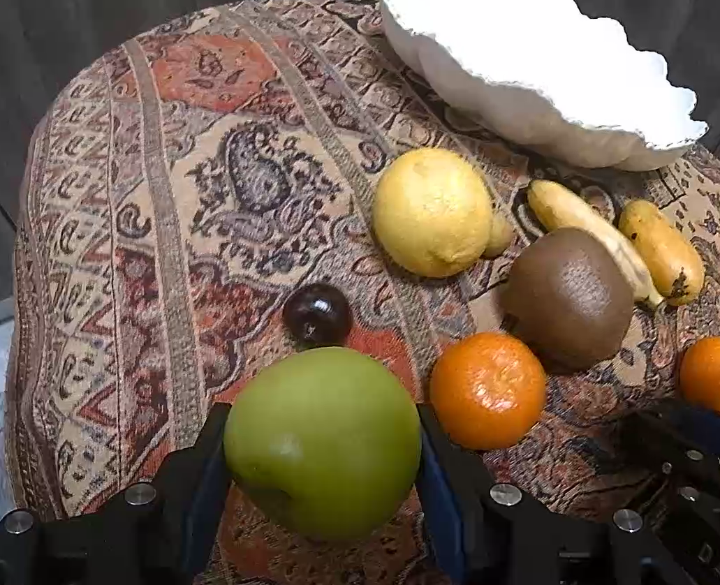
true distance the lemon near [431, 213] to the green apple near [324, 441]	4.3 inches
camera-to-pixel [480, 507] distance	2.9 inches
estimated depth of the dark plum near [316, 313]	6.5 inches
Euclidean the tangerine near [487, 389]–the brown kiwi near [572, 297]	2.2 inches
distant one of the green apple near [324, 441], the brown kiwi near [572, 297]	the brown kiwi
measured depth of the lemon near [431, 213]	6.6 inches
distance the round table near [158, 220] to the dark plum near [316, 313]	4.1 inches
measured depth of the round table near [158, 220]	7.9 inches
